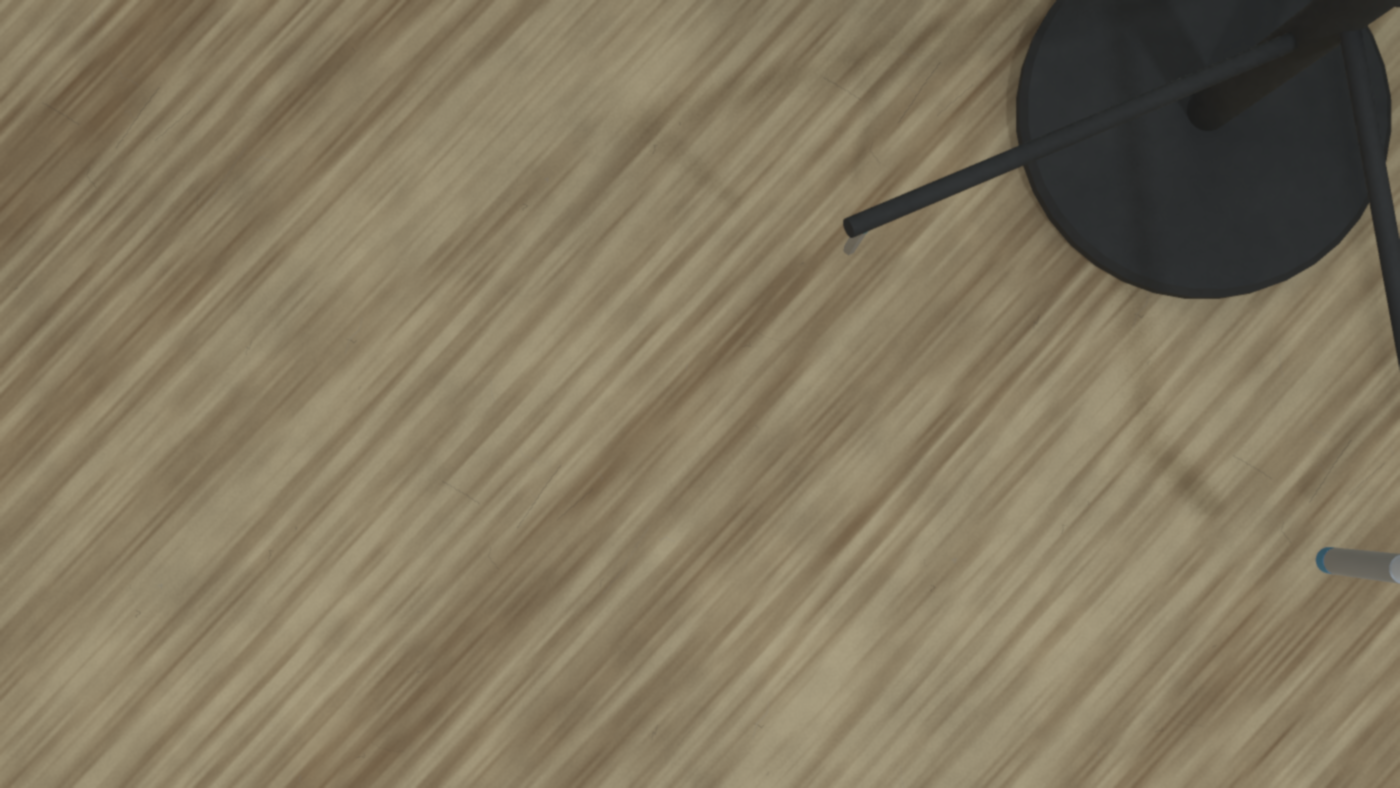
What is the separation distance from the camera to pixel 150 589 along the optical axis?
67.9cm

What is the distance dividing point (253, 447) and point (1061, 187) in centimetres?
34.6

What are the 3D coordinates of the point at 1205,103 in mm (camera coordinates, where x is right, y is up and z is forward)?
(198, 114, 651)

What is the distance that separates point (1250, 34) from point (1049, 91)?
0.280 feet

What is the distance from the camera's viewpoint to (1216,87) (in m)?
0.64

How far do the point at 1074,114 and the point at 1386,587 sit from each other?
0.758 feet

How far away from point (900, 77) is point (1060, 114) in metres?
0.07

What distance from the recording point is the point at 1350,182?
0.67 metres

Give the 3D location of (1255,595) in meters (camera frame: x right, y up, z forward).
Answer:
(0.227, -0.082, 0.678)

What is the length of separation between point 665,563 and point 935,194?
22.9cm

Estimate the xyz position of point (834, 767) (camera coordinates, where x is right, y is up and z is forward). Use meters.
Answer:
(0.055, -0.151, 0.674)

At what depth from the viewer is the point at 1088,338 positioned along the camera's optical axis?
0.68m

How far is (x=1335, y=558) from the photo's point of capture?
0.58 meters

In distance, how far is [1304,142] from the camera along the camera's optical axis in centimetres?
67.4

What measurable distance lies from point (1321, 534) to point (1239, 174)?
0.494 ft

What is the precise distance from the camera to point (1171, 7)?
26.66 inches

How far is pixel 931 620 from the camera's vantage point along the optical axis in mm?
678

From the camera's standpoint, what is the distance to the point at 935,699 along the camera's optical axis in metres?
0.68
